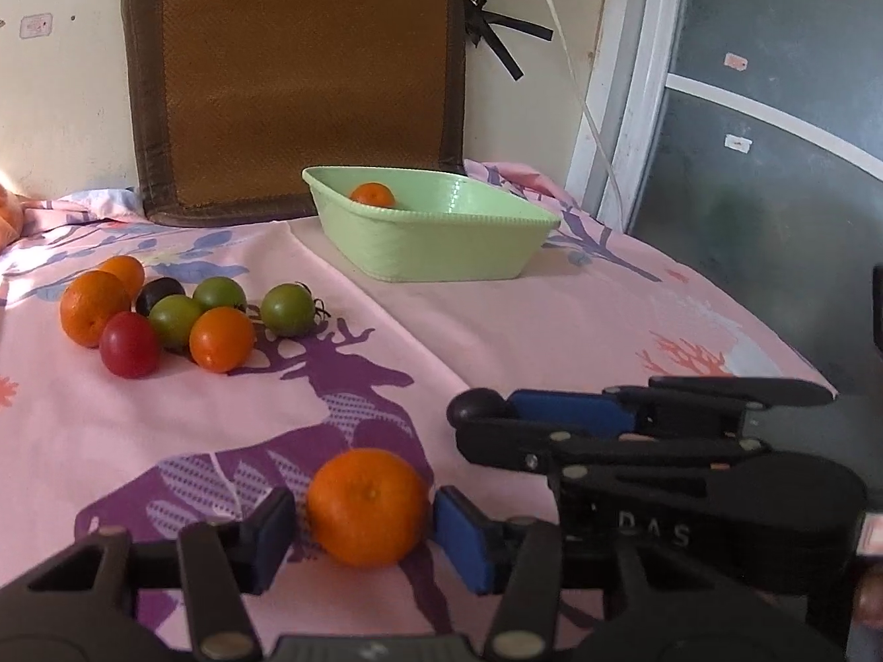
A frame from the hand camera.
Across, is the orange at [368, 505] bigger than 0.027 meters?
Yes.
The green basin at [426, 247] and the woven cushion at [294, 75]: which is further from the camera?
The woven cushion is more distant.
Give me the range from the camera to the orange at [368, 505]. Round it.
About 14 centimeters.
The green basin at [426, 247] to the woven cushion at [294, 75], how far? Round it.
About 29 centimeters, straight-line.
